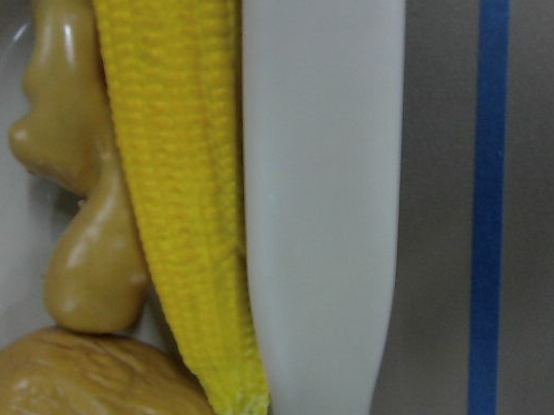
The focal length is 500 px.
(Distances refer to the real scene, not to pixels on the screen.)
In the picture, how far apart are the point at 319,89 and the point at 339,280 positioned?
1.75 inches

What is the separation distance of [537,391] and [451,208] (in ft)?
0.239

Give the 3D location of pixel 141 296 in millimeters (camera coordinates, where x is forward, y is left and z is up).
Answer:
(173, 47, -31)

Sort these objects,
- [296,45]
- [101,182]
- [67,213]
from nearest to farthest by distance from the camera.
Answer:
[296,45] < [101,182] < [67,213]

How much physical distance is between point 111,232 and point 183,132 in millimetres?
53

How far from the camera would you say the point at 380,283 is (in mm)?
118

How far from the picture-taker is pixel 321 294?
118 mm

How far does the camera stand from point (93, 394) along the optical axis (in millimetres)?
154

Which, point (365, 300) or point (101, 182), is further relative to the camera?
point (101, 182)

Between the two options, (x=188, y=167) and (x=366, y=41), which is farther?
(x=188, y=167)

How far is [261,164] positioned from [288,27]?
0.031m

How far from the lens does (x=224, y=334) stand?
144 millimetres

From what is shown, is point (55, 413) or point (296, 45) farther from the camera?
point (55, 413)

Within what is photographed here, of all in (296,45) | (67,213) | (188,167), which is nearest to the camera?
(296,45)

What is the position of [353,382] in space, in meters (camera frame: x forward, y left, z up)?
(0.123, -0.019, -0.043)

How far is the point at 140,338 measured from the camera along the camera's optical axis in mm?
191

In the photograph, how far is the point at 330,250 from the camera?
0.116 metres

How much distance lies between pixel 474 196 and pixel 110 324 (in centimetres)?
13.5

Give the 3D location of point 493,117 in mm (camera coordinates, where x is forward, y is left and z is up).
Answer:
(176, -77, 32)

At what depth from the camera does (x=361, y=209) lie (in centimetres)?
11.4

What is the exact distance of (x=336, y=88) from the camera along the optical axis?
10.8cm

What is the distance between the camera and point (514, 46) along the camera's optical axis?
173 mm
